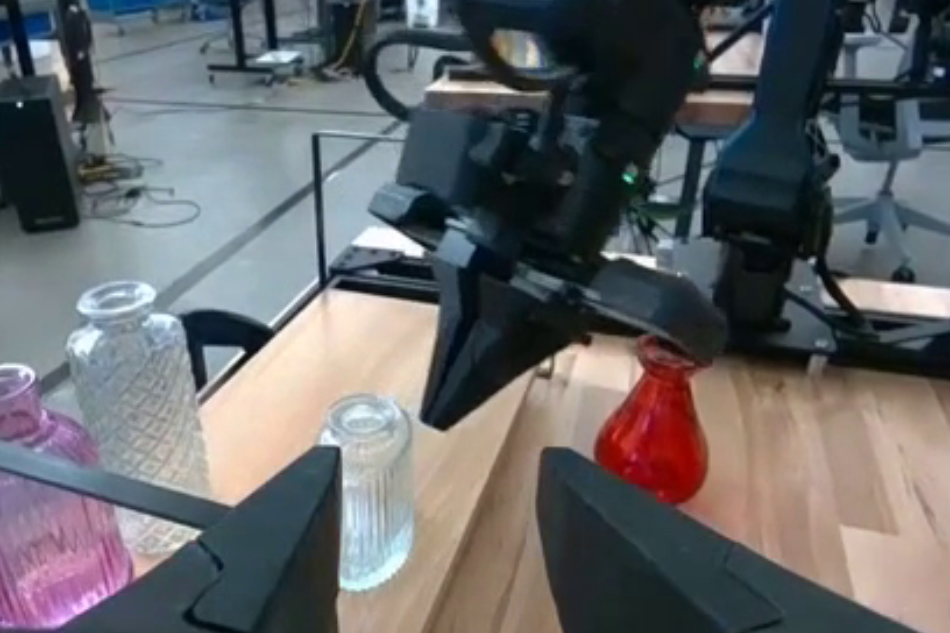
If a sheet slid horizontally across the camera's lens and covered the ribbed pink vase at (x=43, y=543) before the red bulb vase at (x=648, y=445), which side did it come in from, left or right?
left
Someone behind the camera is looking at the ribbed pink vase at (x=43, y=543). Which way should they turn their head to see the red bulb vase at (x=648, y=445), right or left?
right
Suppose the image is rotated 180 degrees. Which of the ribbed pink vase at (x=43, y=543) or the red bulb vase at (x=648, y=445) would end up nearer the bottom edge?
the red bulb vase
